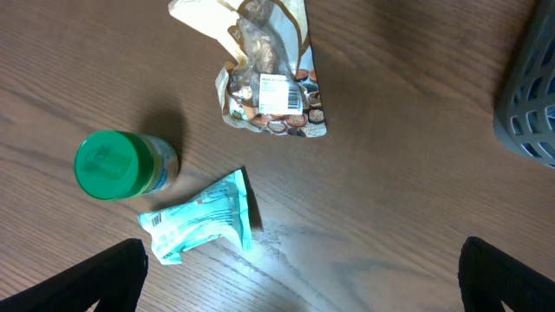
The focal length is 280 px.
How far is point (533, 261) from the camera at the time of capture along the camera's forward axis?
0.295m

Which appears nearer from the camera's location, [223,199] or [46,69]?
[223,199]

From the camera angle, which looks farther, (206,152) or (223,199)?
(206,152)

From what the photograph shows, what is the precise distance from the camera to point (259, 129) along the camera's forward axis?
0.291m

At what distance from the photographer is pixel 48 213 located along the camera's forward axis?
35.2cm

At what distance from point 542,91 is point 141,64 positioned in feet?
1.331

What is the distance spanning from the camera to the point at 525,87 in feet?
0.829

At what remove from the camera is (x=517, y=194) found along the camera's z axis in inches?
11.72

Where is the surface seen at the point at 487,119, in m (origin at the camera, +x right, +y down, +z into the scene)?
(0.226, -0.040, 0.303)

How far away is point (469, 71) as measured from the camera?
30.6 centimetres

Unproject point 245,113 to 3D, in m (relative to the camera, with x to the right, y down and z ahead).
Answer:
(-0.034, -0.044, 0.285)

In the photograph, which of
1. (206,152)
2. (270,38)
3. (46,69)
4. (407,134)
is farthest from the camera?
(46,69)

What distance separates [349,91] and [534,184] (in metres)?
0.219

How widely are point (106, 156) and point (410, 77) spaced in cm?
32.2

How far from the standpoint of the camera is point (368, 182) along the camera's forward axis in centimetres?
31.3

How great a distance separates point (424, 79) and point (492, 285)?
28.8 centimetres

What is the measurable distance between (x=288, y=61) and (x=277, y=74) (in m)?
0.028

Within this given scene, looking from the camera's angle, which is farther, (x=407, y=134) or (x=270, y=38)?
(x=407, y=134)

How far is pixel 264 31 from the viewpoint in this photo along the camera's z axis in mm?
289

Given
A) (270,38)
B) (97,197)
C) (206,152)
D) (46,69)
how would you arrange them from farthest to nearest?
(46,69)
(206,152)
(270,38)
(97,197)

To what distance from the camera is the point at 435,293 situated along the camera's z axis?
303 millimetres

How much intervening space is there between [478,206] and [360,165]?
0.133m

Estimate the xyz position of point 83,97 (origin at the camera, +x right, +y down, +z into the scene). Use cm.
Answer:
(-24.6, -7.4, 35.1)
